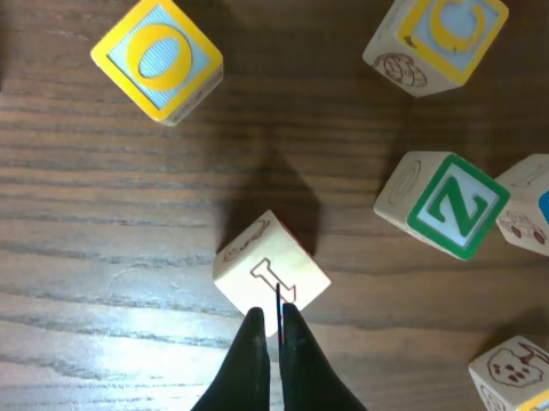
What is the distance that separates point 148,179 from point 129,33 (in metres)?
0.056

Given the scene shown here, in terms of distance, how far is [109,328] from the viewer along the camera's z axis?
15.3 cm

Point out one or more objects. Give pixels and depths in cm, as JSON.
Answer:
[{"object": "plain-faced cube", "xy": [272, 272], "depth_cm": 12.8}]

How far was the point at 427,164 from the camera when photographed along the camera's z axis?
0.448ft

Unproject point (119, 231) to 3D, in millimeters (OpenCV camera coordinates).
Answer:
(-63, 10, 147)

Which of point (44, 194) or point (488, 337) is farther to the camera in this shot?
point (488, 337)

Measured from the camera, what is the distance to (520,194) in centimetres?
14.3

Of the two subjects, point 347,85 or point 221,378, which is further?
point 347,85

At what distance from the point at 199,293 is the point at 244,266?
0.039 meters

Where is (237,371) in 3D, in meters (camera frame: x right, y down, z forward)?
(-0.007, 0.029, 0.064)

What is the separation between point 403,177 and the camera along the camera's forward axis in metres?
0.149

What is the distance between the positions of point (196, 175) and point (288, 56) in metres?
0.060

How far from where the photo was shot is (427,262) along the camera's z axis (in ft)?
0.549

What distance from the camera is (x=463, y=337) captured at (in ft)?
0.576

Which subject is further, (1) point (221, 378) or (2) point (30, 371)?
(2) point (30, 371)

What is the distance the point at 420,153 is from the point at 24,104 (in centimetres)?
15.3

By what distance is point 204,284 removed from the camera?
0.155 m

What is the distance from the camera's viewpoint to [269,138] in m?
0.150
